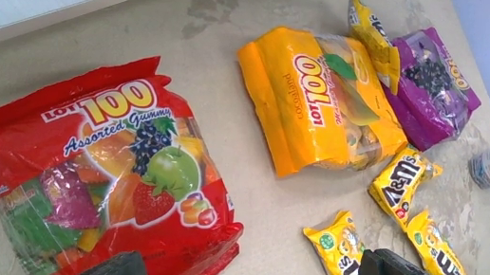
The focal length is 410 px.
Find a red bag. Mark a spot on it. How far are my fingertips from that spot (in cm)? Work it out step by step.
Where the fingertips would meet: pixel (255, 258), depth ≈ 14.8 cm
Red bag: pixel (103, 181), depth ≈ 22.8 cm
Ahead = object depth - fingertip depth = 22.8 - 14.8 = 8.0 cm
Right of the fingertips ≈ -8.9 cm
Down from the fingertips ≈ -3.0 cm
Straight-line distance = √(ahead² + right² + down²) = √(8.0² + (-8.9)² + (-3.0)²) = 12.3 cm
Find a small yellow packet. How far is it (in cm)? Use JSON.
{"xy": [336, 242], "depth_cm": 39.6}
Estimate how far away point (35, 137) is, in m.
0.219
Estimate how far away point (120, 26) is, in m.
0.347
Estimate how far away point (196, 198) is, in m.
0.269
